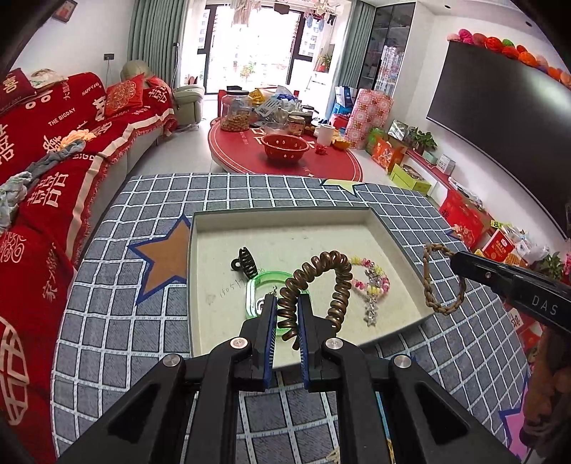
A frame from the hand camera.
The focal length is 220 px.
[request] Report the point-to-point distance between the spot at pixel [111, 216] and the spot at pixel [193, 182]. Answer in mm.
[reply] 173 mm
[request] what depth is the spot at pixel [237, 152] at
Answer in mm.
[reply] 784 mm
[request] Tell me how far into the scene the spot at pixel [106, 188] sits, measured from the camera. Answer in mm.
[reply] 793 mm
